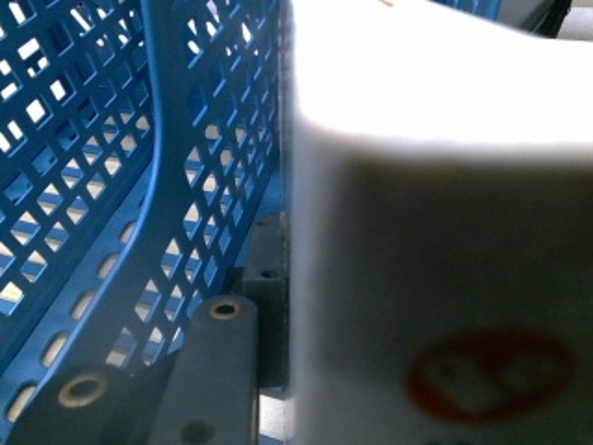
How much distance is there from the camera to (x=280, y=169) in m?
0.266

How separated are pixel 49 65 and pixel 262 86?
3.83 inches

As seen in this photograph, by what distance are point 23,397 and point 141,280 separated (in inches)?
4.23

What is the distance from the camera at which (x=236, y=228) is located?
0.695ft

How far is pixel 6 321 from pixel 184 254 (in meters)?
0.097

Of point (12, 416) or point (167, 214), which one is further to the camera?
point (12, 416)

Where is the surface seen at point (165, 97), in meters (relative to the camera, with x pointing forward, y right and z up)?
(0.121, -0.040, 0.038)

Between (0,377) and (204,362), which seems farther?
(0,377)

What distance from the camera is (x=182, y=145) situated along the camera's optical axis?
13.7 centimetres

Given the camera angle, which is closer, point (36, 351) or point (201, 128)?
point (201, 128)

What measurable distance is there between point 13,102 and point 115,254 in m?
0.093

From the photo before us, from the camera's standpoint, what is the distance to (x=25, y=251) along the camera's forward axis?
0.589 ft

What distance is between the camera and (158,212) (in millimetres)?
130

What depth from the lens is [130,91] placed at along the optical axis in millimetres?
233

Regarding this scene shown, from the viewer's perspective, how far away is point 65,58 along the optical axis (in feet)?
0.591

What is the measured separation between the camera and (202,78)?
0.463 feet

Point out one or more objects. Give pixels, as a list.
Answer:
- flat white box (484,223)

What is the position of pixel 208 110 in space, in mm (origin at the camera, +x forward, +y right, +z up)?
(151, -33, 42)
